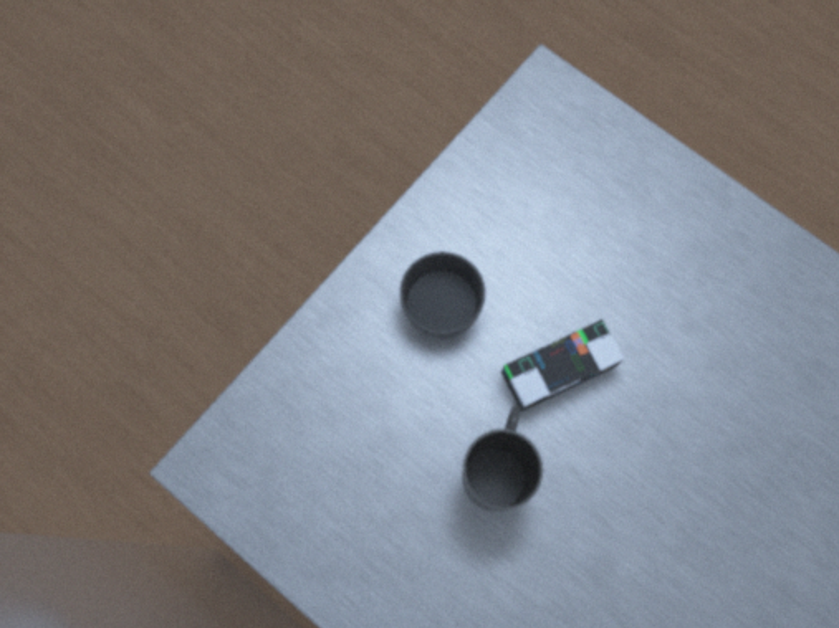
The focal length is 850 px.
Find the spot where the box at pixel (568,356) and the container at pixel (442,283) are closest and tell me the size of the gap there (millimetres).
61
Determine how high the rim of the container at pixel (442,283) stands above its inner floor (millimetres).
46
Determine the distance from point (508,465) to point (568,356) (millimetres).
146
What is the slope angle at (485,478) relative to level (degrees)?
0
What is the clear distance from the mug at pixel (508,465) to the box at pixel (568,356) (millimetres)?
12
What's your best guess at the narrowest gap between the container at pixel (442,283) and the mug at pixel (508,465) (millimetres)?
108
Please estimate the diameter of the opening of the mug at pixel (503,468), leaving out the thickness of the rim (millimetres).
79
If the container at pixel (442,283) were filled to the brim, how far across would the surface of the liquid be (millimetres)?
95
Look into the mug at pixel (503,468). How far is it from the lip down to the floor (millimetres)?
105
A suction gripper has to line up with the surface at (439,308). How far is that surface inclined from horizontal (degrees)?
0
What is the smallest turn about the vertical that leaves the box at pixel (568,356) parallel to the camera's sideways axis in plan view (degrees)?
25
